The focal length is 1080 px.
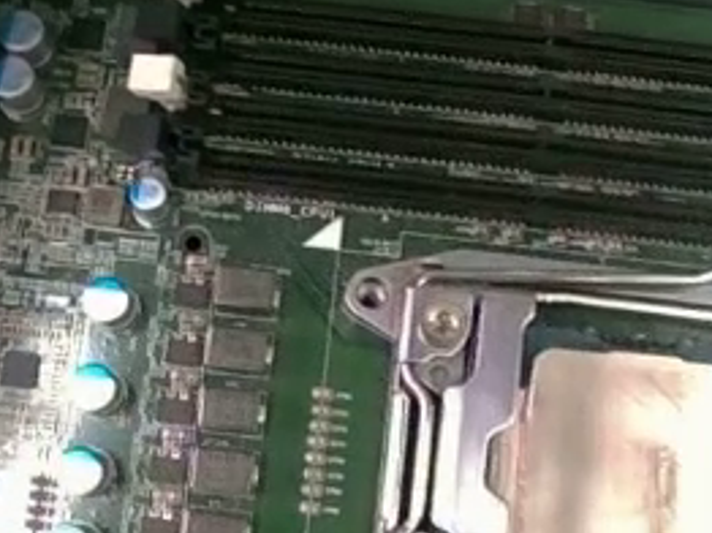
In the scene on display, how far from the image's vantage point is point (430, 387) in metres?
0.183

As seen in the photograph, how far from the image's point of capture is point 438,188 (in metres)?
0.191

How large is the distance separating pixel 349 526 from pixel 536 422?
0.117 feet

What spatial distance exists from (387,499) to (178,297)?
0.050m

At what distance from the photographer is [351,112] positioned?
0.194m

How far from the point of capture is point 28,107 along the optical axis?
7.60 inches

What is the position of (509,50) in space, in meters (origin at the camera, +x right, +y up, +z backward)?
(0.028, 0.039, -0.196)

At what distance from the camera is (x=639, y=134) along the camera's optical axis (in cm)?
19.9

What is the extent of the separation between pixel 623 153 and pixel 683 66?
0.066ft

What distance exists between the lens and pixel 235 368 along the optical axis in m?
0.183

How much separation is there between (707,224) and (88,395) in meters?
0.112

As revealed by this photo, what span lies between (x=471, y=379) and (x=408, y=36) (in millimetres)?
63

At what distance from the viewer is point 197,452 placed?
178mm

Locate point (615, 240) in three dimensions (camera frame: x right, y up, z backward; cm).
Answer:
(4.6, 0.4, -19.3)

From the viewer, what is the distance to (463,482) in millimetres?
177

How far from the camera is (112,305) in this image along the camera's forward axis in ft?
0.586

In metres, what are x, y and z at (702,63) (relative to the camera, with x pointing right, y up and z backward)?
(0.063, 0.037, -0.199)

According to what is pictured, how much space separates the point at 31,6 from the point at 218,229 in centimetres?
5.6

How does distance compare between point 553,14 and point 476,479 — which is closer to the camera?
point 476,479
